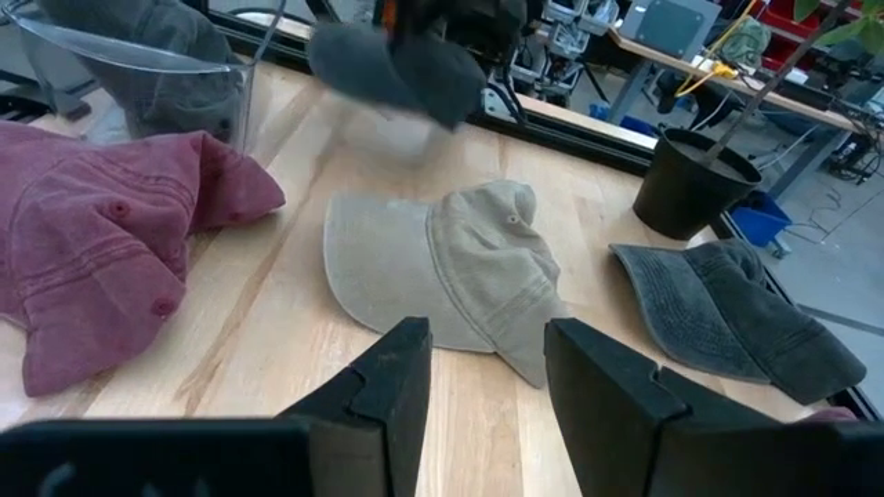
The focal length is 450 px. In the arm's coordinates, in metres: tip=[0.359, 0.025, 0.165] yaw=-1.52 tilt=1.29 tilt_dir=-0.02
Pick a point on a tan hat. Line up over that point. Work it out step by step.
Tan hat: pixel (456, 269)
Going straight down, the gripper lands: below the picture
Offset right in the picture ≈ 0.029 m
Offset up in the picture ≈ 0.168 m
Picture right, in the arm's axes = (cos(yaw), sin(yaw)) = (cos(-1.52), sin(-1.52)) = (0.051, -0.999)
Picture up, in the arm's axes = (-sin(yaw), cos(yaw)) = (0.999, 0.051)
Move = offset right * picture right + offset up * picture up = 0.029 * (0.051, -0.999) + 0.168 * (0.999, 0.051) = (0.169, -0.020) m
Goal = tip + move = (0.359, 0.025) + (0.169, -0.020) = (0.528, 0.005) m
Distance to move = sqrt(0.169^2 + (-0.020)^2) = 0.170 m
Lined up before moving (within 0.02 m)? 0.170 >= 0.02, so no
